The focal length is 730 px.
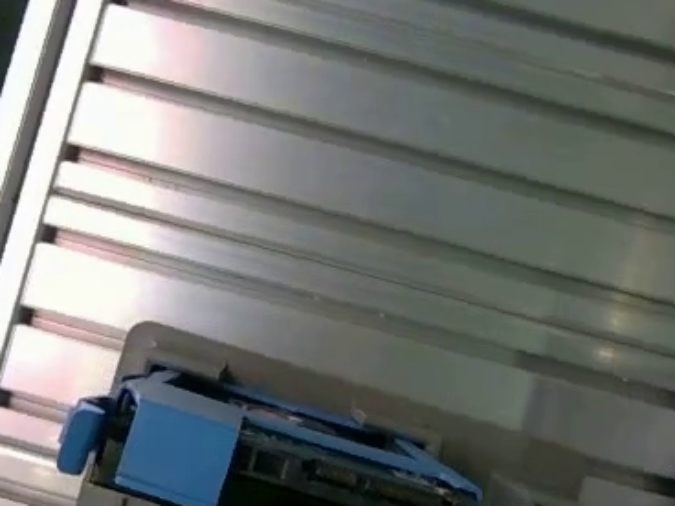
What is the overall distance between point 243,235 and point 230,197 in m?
0.019

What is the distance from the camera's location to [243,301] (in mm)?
333

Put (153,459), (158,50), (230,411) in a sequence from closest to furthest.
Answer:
(153,459) < (230,411) < (158,50)

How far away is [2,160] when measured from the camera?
32.9 centimetres

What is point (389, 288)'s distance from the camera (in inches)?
13.43

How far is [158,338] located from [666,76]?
27.0 cm

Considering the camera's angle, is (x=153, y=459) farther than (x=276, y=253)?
No

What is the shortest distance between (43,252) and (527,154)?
23.2 cm

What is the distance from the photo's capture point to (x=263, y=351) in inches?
13.05

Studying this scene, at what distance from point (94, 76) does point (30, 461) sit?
185 mm

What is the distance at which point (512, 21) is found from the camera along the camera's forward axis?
0.360 meters

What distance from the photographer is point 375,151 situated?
1.140ft

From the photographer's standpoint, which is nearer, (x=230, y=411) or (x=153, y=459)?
(x=153, y=459)

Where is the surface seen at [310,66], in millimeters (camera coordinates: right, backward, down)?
(-13, -348, -88)

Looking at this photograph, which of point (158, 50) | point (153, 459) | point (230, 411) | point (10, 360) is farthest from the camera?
point (158, 50)

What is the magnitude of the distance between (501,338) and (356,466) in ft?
0.562

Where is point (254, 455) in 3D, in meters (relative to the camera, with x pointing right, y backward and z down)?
(-0.021, -0.179, 0.051)

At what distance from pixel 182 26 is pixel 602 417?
269 mm

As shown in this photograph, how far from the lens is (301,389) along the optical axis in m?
0.329

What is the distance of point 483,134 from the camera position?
35.3 centimetres

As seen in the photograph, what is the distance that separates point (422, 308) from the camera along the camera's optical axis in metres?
0.342

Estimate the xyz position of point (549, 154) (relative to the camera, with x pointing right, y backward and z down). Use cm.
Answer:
(9.9, -35.5, -4.6)

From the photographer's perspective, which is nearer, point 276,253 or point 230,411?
point 230,411
